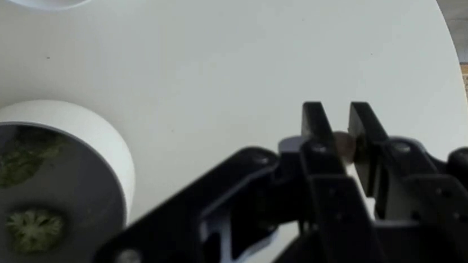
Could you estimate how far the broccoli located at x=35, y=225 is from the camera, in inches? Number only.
19.3

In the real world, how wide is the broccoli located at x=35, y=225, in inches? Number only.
2.6

